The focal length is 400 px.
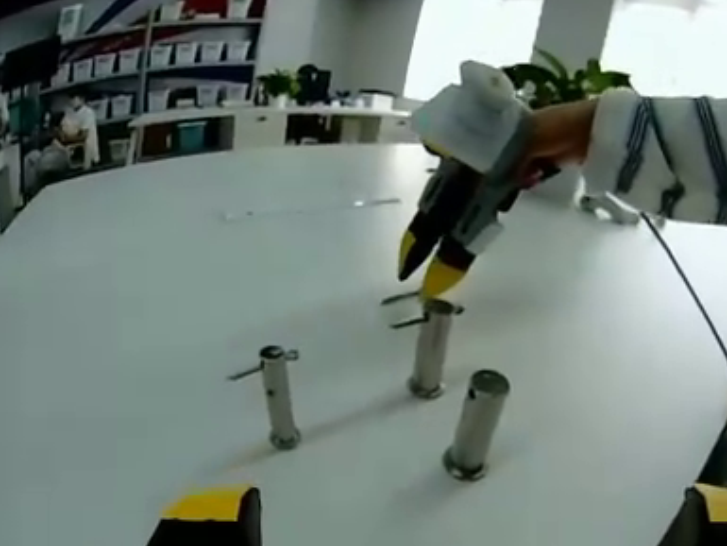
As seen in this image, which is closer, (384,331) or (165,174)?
(384,331)

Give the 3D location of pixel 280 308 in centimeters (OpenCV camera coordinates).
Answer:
(-7.4, 3.0, 34.9)

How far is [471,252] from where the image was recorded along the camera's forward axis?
0.319 m

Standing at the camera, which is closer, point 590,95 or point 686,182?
point 686,182

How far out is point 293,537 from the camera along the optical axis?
0.533ft

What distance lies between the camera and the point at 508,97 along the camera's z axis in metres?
0.237

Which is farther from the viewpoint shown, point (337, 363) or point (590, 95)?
point (590, 95)

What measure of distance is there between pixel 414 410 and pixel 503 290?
21.0 centimetres

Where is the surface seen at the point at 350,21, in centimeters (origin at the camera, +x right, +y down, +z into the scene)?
(-40.7, -350.6, 485.3)

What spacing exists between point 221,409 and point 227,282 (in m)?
0.172

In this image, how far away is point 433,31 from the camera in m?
3.633

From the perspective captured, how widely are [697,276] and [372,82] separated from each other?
15.577ft

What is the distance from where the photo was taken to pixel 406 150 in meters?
1.245

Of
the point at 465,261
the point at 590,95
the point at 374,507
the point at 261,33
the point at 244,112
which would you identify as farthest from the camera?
the point at 261,33

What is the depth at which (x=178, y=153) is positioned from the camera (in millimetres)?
4263

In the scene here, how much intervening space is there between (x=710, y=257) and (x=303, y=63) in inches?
206.44

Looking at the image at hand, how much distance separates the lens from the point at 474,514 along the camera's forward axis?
174mm

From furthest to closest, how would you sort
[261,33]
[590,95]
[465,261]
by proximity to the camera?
[261,33] > [590,95] > [465,261]

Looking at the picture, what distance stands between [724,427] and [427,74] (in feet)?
13.772

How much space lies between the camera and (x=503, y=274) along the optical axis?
440 millimetres

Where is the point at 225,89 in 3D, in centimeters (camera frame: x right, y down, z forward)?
(-183.7, -227.4, 446.3)

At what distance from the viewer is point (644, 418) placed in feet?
0.756

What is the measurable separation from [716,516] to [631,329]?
35.3cm
